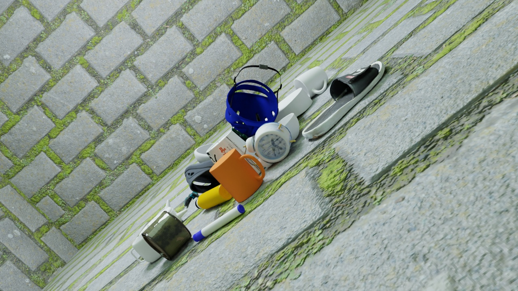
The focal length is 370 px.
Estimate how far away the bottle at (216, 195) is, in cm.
95.8
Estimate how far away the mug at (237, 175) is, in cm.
82.3
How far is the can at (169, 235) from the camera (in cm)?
86.1
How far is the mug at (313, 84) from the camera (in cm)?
121.0
